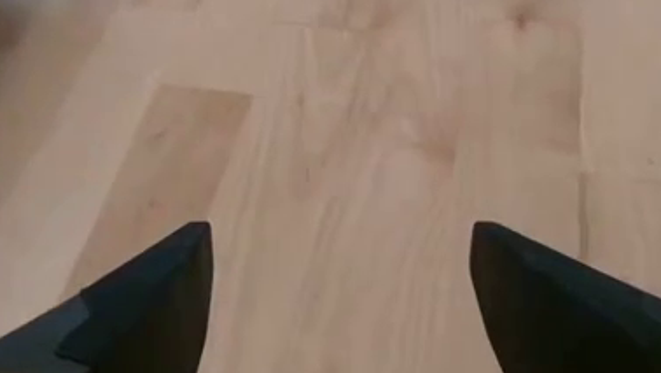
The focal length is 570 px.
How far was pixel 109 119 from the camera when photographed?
0.258 metres

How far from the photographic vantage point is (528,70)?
0.248 meters

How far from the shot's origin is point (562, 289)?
0.080 meters

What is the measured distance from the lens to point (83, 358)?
5.8 centimetres

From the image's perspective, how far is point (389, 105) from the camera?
9.72 inches

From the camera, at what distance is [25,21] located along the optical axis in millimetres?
297

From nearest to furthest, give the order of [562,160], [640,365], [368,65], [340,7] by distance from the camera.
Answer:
[640,365] → [562,160] → [368,65] → [340,7]

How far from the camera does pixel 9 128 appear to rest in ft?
0.855

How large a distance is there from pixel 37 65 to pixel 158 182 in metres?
0.108

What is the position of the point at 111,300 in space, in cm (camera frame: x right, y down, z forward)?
(-2.8, 1.4, 7.1)

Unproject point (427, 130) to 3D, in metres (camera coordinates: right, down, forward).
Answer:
(0.040, -0.024, 0.238)

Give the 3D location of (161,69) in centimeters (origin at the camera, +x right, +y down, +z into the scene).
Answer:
(-8.3, -5.8, 27.0)

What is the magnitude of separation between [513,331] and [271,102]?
7.09 inches

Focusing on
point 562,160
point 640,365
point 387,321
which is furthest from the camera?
point 562,160

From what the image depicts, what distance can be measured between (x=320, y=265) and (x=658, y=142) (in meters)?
0.138

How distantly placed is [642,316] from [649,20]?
22.9 centimetres

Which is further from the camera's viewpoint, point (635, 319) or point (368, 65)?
point (368, 65)

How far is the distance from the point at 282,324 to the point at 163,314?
0.131 m

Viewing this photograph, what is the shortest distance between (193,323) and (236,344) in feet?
0.380

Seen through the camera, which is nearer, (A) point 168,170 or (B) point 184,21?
(A) point 168,170

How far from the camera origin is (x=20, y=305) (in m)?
0.216

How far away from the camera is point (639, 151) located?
0.737 feet
